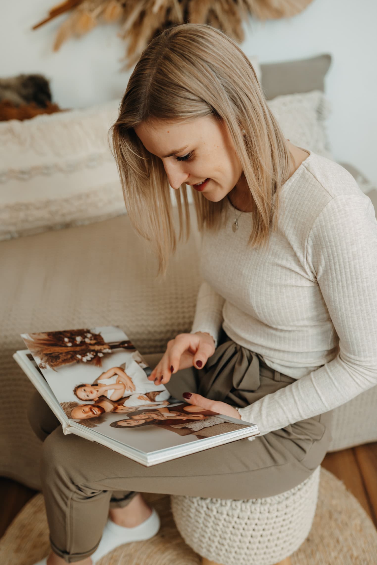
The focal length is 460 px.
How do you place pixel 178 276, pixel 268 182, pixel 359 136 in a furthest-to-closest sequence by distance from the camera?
pixel 359 136, pixel 178 276, pixel 268 182

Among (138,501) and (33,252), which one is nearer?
(138,501)

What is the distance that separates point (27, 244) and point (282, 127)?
0.87m

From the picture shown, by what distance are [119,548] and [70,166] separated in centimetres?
104

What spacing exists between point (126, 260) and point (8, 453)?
588 millimetres

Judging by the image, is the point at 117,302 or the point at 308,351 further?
the point at 117,302

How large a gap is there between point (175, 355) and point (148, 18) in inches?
48.1

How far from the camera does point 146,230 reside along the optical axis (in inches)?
34.2

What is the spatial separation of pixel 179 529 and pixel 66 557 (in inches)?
9.3

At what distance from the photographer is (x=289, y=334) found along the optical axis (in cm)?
77

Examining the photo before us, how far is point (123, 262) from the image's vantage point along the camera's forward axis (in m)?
1.25

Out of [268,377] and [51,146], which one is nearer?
[268,377]

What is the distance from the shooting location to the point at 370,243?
24.3 inches

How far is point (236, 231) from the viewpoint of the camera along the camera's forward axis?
31.9 inches

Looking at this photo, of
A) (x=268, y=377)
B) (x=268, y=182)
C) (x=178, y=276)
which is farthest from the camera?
(x=178, y=276)

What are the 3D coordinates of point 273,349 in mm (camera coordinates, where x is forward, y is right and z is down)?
(810, 149, 119)

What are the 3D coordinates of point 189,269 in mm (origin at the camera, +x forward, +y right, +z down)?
(1204, 2, -35)

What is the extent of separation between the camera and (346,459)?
1197mm

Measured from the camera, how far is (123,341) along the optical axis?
0.88 m

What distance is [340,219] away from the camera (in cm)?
61

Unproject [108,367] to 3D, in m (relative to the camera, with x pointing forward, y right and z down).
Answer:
(0.80, -0.14, 0.15)

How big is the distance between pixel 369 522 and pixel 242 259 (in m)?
0.70

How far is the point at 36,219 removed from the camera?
4.70 feet
